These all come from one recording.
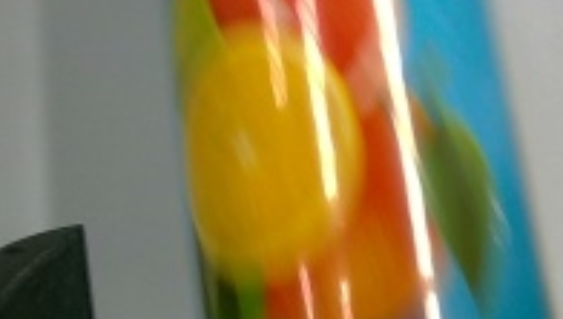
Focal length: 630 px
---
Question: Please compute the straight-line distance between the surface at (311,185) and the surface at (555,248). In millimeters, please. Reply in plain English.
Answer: roughly 225 mm

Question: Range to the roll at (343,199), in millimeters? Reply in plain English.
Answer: Close to 104 mm.

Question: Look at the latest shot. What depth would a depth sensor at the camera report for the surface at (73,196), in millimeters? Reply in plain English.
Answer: Close to 250 mm.

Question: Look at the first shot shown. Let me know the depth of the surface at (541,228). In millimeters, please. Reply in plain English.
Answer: About 289 mm.

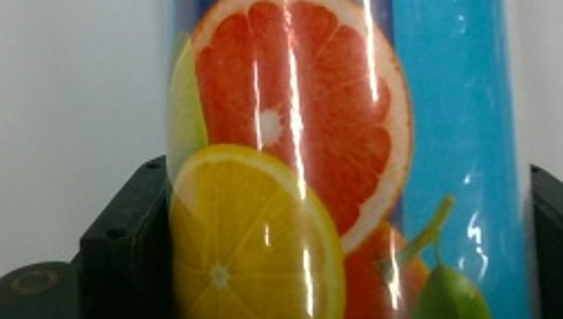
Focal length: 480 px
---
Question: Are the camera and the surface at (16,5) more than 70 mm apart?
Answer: yep

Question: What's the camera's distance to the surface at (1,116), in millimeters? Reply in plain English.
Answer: It's about 114 mm away.

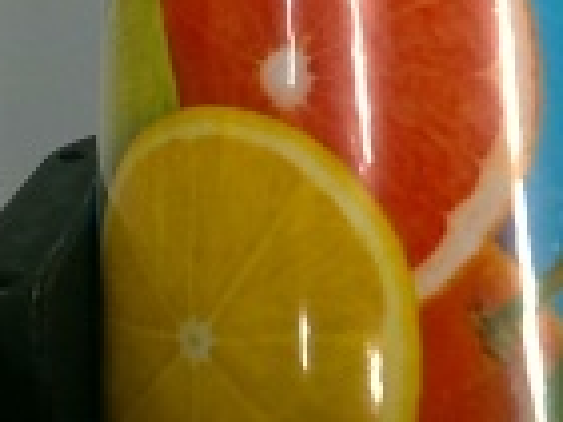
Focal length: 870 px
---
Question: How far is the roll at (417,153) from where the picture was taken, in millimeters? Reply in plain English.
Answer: 64 mm from the camera.

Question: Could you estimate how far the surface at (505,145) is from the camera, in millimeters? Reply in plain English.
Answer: The surface at (505,145) sits about 64 mm away.

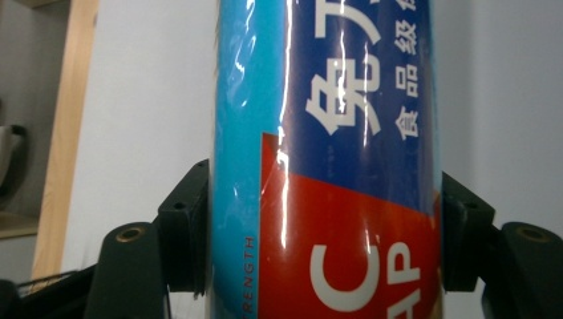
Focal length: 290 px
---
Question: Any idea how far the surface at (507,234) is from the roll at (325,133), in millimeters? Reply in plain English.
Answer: Around 48 mm, point to point.

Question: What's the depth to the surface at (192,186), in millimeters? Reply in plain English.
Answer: Depth: 82 mm.

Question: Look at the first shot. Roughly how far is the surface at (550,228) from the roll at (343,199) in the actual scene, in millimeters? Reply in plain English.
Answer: About 222 mm.

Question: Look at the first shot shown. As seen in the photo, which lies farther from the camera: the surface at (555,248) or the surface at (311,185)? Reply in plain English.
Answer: The more distant is the surface at (555,248).

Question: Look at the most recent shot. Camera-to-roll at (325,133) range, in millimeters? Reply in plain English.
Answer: Its depth is about 63 mm.

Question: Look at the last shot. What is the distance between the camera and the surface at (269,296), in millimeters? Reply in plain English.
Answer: It's about 62 mm away.

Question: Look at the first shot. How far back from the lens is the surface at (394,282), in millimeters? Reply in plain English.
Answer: Looks like 102 mm.

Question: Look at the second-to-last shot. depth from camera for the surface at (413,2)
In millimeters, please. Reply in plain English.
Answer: About 64 mm from the camera.

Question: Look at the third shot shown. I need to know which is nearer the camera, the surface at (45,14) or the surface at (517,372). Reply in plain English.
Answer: That's the surface at (517,372).

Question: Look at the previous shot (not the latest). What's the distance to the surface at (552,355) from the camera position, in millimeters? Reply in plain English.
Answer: Estimated at 64 mm.

